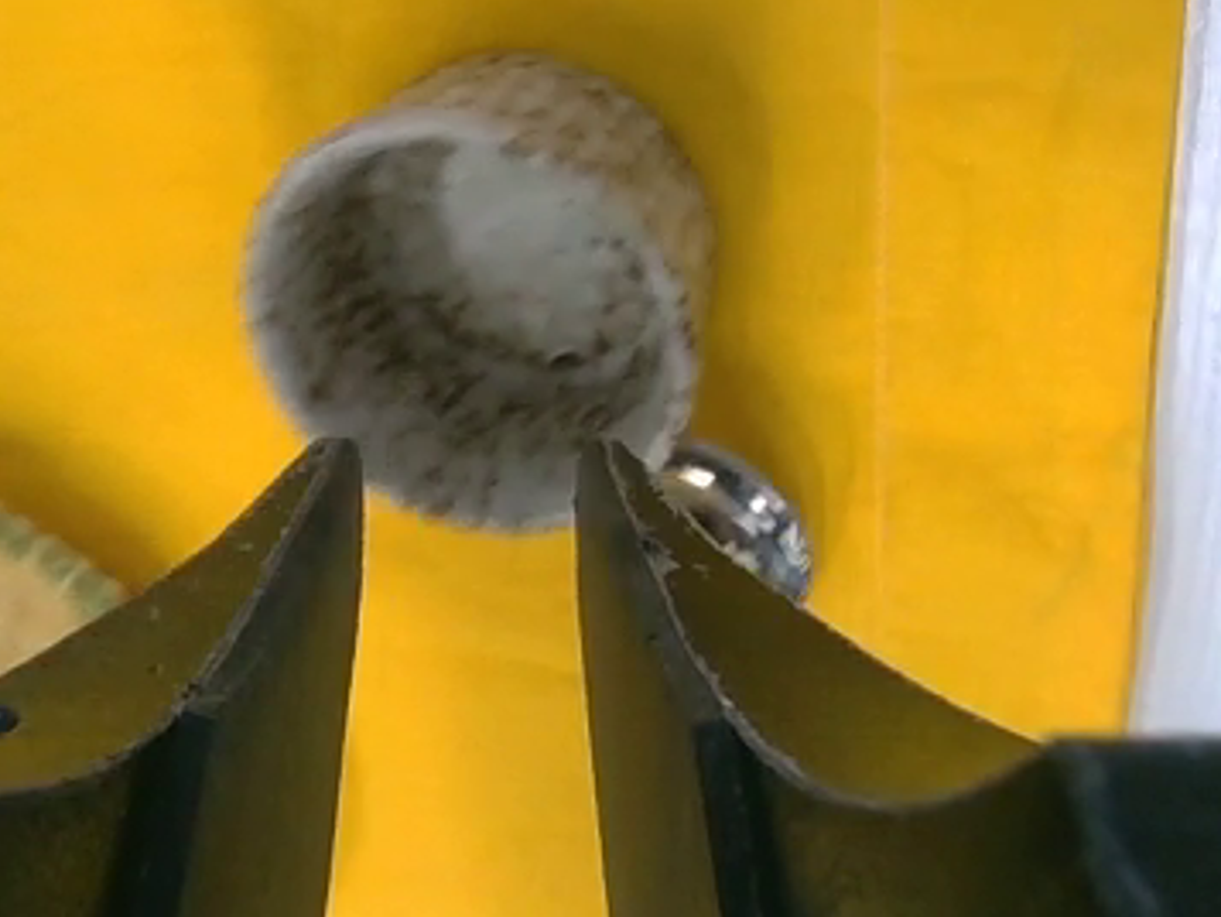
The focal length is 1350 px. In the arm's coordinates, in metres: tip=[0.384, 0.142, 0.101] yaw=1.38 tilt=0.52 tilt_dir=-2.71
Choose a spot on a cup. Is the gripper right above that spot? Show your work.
Cup: at (483, 285)
Spot straight below the gripper: (636, 180)
Gap right in the image ≈ -0.025 m
Gap up in the image ≈ -0.022 m
Image right, in the arm's axes = (cos(yaw), sin(yaw)) = (cos(1.38), sin(1.38)) = (0.190, 0.982)
Image up, in the arm's axes = (-sin(yaw), cos(yaw)) = (-0.982, 0.190)
Move = gap right · image right + gap up · image up = -0.025 · (0.190, 0.982) + (-0.022) · (-0.982, 0.190) = (0.017, -0.029) m
Target = tip + move = (0.384, 0.142) + (0.017, -0.029) = (0.401, 0.113) m
Distance to move = √(0.017² + (-0.029)²) = 0.034 m
Lined up (within 0.02 m)? 0.034 ≥ 0.02, so no
